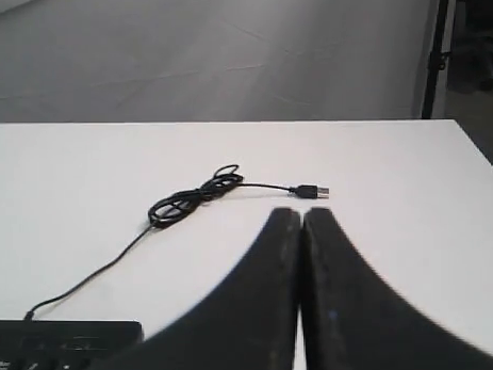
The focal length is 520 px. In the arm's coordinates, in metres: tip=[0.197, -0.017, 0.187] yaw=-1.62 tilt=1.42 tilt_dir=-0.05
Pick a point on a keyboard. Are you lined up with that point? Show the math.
Keyboard: pixel (7, 360)
Where the gripper would land if it went straight down: below the image
Gap right in the image ≈ -0.167 m
Gap up in the image ≈ 0.122 m
Image right, in the arm's axes = (cos(yaw), sin(yaw)) = (cos(-1.62), sin(-1.62)) = (-0.049, -0.999)
Image up, in the arm's axes = (-sin(yaw), cos(yaw)) = (0.999, -0.049)
Move = gap right × image right + gap up × image up = -0.167 × (-0.049, -0.999) + 0.122 × (0.999, -0.049) = (0.130, 0.161) m
Goal = tip + move = (0.197, -0.017) + (0.130, 0.161) = (0.327, 0.144) m
Distance to move = √(0.130² + 0.161²) = 0.207 m
Lined up (within 0.02 m)? 0.207 ≥ 0.02, so no
